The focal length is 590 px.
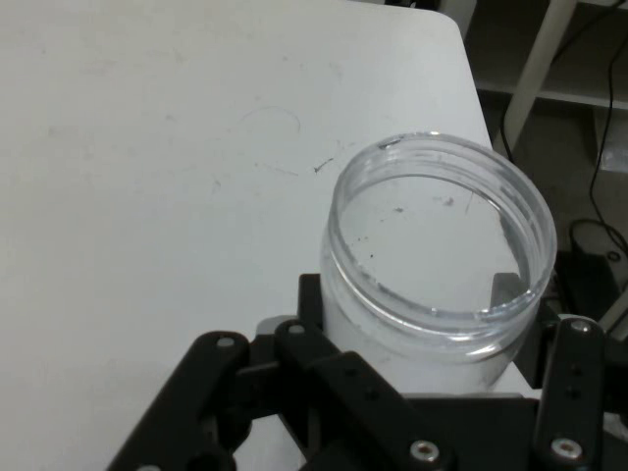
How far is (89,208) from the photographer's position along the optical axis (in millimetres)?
398

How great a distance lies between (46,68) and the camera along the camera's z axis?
1.608 ft

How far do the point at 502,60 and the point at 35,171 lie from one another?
97.6 centimetres

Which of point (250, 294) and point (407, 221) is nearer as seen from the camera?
point (407, 221)

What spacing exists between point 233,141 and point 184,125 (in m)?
0.041

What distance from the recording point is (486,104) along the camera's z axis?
1392 millimetres

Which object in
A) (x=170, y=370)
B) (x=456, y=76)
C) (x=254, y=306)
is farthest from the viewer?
(x=456, y=76)

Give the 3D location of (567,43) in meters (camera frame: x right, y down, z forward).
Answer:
(0.428, -0.324, 1.014)

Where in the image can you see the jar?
(437,270)

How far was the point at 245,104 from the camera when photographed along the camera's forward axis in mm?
488

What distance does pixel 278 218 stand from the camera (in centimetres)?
41.0

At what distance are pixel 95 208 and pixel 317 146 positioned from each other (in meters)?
0.170

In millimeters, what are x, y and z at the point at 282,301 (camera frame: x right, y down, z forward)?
(-20, 41, 365)

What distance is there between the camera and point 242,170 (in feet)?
1.435

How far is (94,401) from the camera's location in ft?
1.030

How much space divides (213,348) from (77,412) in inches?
8.21

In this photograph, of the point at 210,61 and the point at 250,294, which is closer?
the point at 250,294

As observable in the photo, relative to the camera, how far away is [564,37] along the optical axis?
1.046m
